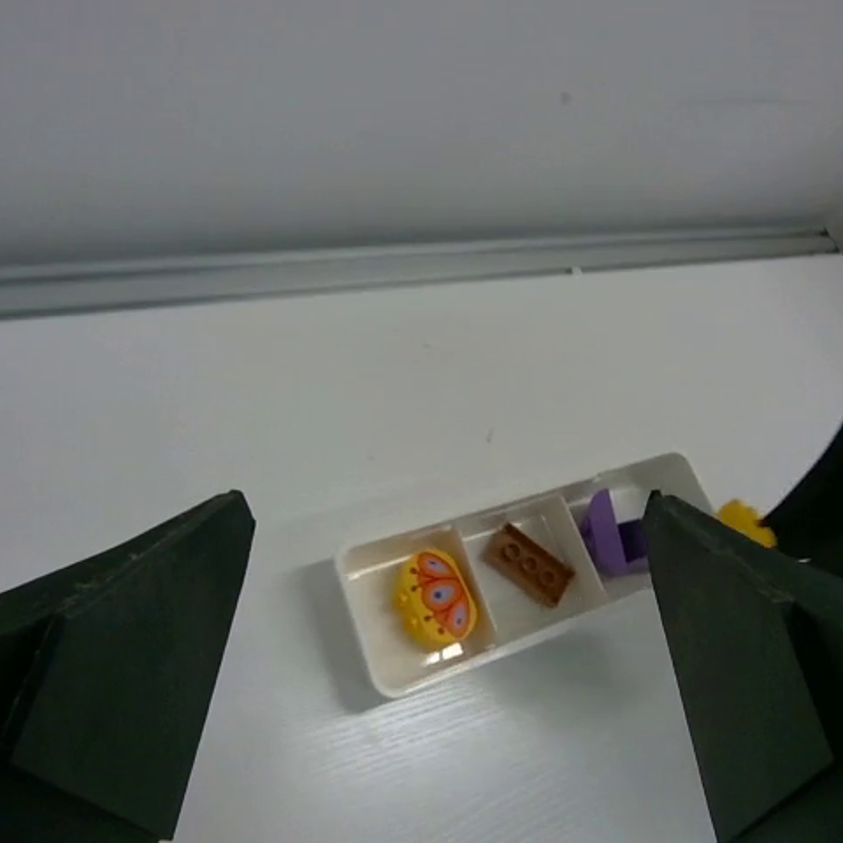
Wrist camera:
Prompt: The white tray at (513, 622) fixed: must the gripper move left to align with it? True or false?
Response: false

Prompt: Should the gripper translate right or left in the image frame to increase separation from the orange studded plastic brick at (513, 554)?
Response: left

